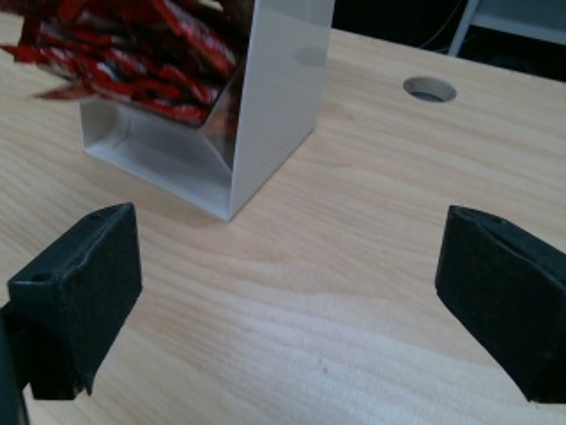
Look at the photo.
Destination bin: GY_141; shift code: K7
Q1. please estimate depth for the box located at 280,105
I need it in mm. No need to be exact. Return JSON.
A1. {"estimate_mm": 242}

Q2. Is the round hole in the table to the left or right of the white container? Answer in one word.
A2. right

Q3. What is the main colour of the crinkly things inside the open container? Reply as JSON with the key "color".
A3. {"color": "red"}

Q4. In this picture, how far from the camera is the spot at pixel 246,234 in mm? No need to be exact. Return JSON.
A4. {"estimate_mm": 240}

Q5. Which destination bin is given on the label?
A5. The destination bin is GY_141.

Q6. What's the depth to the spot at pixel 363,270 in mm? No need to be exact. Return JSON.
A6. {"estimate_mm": 227}

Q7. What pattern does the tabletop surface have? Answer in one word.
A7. woodgrain

